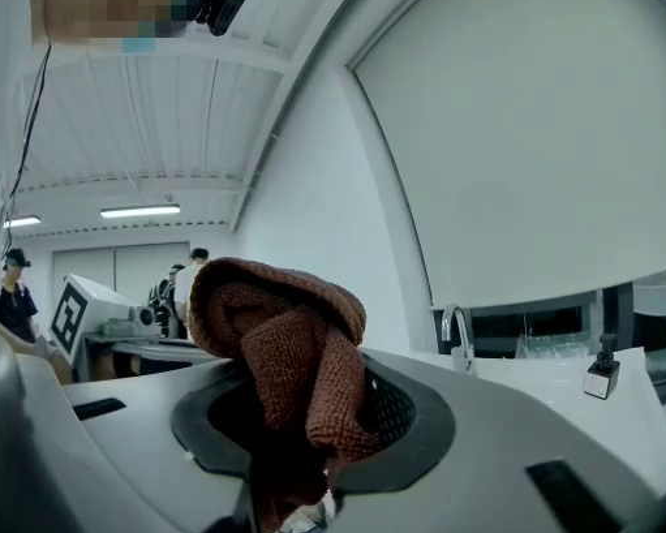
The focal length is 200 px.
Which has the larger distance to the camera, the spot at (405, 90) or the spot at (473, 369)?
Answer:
spot at (405, 90)
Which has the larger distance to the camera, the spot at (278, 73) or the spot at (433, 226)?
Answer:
spot at (278, 73)
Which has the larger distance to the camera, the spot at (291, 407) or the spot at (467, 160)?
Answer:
spot at (467, 160)
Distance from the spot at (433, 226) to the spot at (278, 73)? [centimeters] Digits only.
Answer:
170.8
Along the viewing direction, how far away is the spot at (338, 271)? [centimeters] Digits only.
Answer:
117.9
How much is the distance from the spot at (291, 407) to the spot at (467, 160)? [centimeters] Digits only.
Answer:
93.5
